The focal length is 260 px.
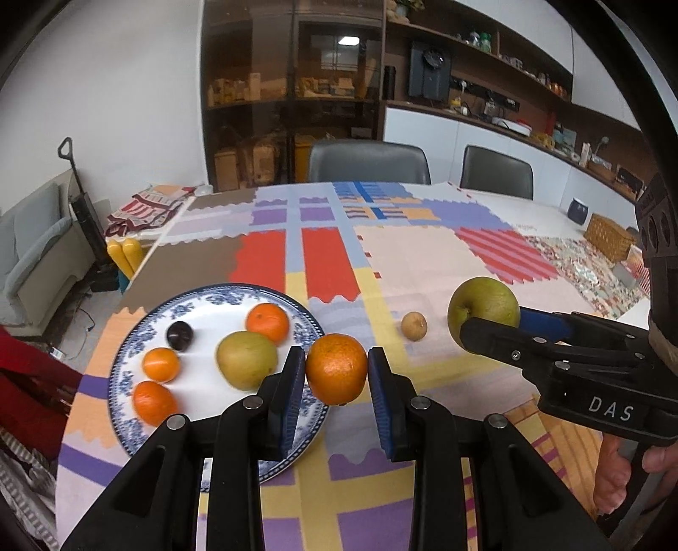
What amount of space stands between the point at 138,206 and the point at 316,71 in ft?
3.858

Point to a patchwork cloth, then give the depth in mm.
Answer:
[424, 254], 371 mm

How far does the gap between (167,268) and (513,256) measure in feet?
1.877

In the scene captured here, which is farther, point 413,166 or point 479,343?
point 413,166

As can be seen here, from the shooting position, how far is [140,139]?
104.5 cm

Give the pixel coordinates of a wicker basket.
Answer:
[608,243]

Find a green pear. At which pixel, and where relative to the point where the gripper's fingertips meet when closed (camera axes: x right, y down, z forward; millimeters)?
[247,360], offset (-62, 16, 41)

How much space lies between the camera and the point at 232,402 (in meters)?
0.184

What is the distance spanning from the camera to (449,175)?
1.160m

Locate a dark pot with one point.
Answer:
(577, 211)

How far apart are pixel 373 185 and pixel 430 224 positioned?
0.231 metres

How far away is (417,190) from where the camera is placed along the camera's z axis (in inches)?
24.61

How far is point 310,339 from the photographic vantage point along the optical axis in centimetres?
23.0

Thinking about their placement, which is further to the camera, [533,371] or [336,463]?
[336,463]

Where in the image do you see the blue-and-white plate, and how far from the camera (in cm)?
[127, 360], 18.8 cm

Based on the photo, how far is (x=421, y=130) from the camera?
3.281 feet

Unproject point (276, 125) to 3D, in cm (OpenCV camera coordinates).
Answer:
(-28.8, -79.2, 106.5)

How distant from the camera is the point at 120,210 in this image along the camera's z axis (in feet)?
3.294

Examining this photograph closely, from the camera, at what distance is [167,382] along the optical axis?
0.188 m

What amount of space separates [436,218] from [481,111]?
1.534m

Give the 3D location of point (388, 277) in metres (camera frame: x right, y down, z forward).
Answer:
(0.066, -0.014, 0.325)

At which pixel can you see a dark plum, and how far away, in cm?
(179, 335), 20.6 cm
